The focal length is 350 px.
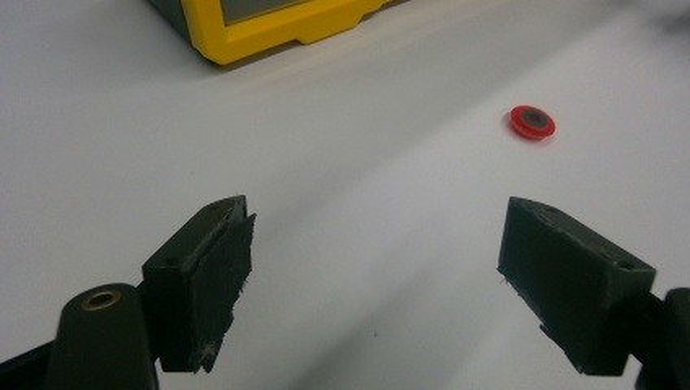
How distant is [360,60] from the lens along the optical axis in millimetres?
263

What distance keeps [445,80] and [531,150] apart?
8.0 cm

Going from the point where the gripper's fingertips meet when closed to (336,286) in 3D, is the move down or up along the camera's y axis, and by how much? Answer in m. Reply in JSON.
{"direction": "down", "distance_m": 0.035}

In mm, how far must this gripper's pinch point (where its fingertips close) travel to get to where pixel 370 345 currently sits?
65

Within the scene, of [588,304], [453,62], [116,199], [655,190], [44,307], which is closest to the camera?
[588,304]

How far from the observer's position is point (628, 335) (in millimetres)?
67

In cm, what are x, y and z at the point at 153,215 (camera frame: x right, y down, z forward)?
(-9.3, 1.0, 17.3)

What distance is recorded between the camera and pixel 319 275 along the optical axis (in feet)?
0.53

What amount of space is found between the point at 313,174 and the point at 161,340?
0.14 m

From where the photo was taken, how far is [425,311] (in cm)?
15.6

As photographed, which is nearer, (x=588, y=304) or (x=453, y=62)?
(x=588, y=304)

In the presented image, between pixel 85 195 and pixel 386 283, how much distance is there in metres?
0.16

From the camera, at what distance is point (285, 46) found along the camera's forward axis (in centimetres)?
26.6

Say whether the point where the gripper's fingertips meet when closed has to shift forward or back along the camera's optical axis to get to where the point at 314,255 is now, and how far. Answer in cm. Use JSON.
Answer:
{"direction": "forward", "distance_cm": 5.5}

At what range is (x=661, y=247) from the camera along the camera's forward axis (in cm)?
18.7

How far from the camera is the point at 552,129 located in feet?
0.74

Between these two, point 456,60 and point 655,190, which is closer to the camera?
point 655,190

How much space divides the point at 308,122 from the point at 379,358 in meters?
0.14

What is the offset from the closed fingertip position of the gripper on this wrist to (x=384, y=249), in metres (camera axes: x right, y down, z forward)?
(0.010, 0.020, 0.060)

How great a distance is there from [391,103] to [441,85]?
0.150ft

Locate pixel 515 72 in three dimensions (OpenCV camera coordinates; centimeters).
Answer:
(13.3, -9.5, 27.1)

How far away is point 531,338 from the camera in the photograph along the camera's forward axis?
153mm

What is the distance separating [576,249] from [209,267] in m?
0.08

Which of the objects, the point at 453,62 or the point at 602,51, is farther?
the point at 602,51

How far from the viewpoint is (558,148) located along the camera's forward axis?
226 mm

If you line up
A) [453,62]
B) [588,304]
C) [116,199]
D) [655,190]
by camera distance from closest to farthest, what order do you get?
[588,304] < [116,199] < [655,190] < [453,62]

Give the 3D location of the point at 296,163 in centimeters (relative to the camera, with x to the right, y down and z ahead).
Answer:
(-2.6, -1.8, 20.0)
